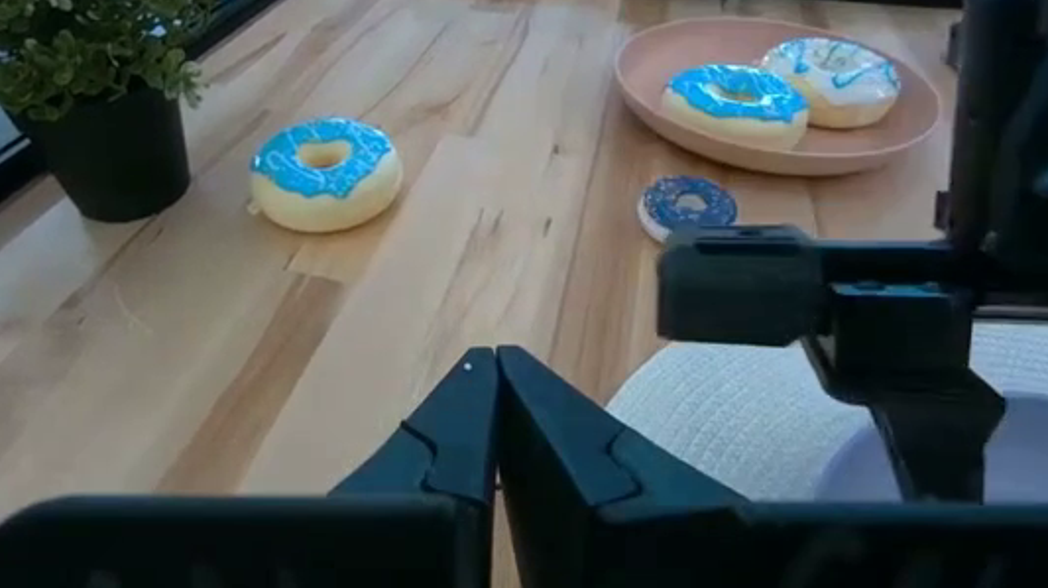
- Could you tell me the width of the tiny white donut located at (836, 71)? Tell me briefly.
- Probably around 6.7cm.
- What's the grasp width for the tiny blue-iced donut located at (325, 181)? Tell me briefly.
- 7.8cm
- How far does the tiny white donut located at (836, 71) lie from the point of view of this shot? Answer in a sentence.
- I'd say 38.5cm.
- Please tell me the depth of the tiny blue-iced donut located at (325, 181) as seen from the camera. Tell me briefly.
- Around 32.3cm.
